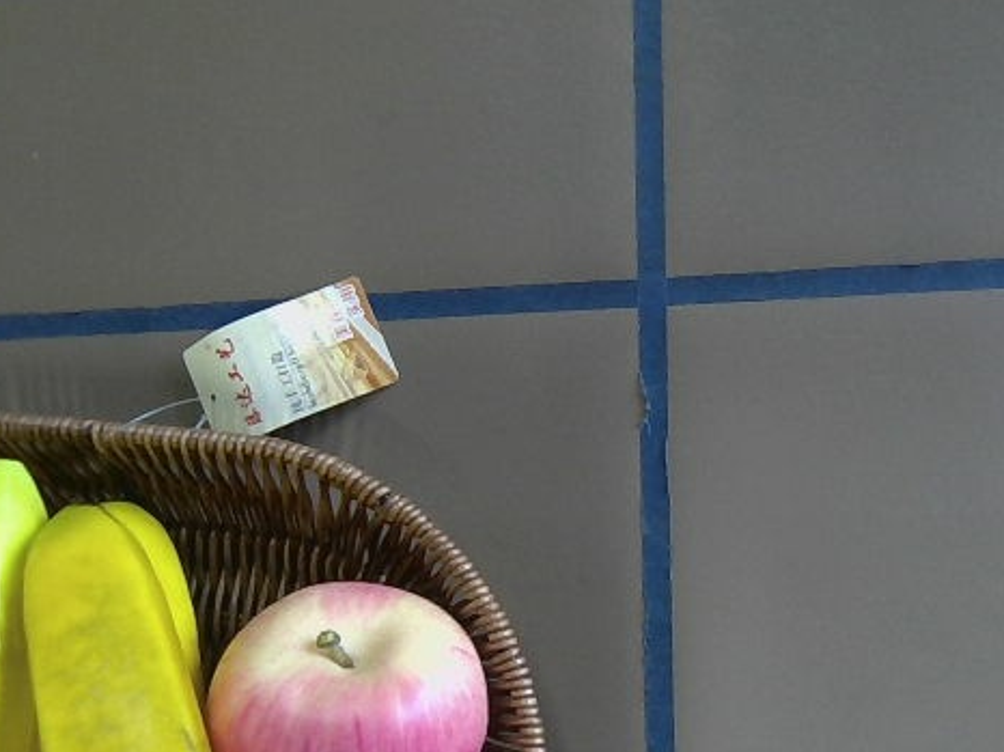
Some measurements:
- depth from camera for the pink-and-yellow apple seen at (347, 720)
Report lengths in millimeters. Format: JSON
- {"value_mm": 276}
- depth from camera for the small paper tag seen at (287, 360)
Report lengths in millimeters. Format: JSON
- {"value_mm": 362}
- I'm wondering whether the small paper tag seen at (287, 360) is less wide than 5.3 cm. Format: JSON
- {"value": true}
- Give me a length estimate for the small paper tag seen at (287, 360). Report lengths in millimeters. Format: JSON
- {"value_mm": 72}
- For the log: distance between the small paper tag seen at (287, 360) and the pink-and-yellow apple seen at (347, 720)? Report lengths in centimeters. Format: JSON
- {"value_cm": 15}
